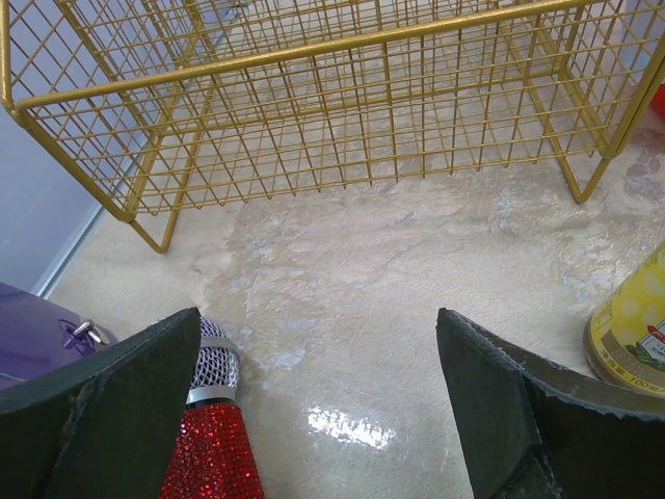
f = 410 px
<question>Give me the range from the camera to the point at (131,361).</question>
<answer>0.098 m</answer>
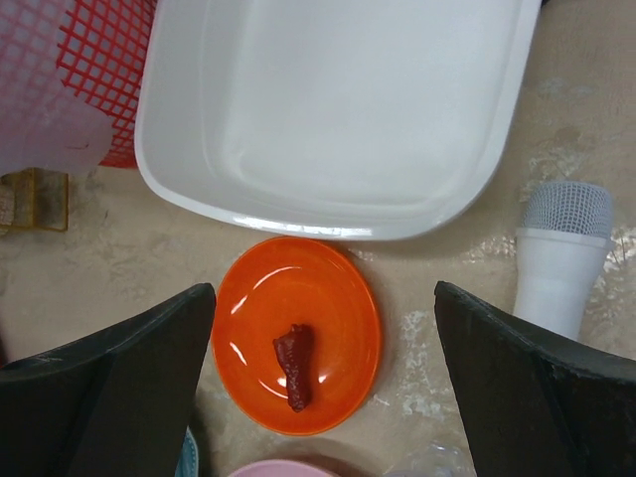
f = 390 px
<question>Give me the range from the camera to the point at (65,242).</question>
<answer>0.467 m</answer>
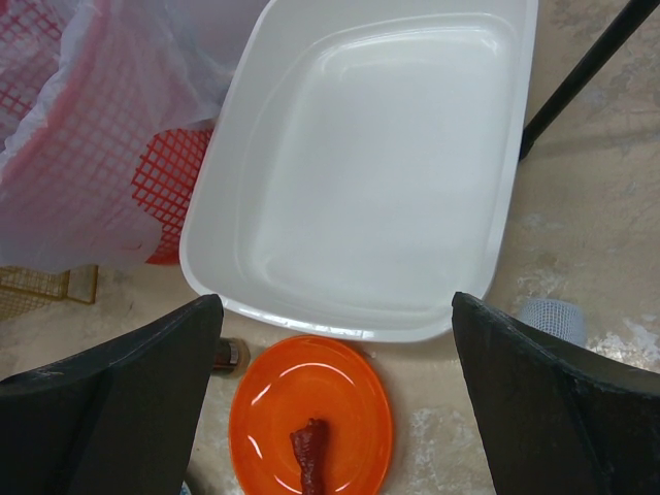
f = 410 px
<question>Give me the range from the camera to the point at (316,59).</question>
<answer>0.475 m</answer>
